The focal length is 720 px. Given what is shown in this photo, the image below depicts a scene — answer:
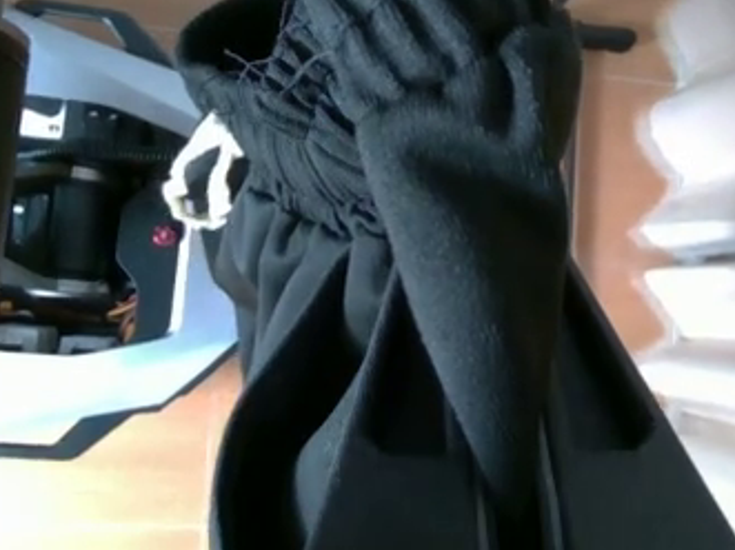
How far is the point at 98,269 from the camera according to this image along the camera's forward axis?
1.01 m

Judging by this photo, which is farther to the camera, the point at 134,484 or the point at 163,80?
the point at 134,484

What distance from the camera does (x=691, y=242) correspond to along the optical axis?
115.3 cm

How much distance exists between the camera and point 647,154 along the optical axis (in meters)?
1.32

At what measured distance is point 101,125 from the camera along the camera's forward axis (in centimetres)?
96.9

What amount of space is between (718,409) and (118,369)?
0.91m

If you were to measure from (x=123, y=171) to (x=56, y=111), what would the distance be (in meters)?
0.11

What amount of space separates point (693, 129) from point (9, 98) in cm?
108.7

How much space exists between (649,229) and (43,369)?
101.1 centimetres

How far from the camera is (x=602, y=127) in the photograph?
130.5cm

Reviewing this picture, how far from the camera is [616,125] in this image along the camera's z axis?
1309 mm

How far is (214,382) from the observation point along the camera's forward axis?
122.8cm

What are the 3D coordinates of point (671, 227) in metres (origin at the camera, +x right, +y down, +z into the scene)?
(0.527, -0.083, 1.190)

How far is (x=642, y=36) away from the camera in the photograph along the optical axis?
131.7cm

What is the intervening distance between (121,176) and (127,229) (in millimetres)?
75

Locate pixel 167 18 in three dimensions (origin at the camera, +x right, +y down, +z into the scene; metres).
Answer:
(-0.335, -0.433, 1.210)

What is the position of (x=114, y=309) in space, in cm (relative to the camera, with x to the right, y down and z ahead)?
(-36.9, 5.0, 107.1)

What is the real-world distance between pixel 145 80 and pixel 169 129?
71 millimetres

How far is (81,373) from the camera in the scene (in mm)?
952
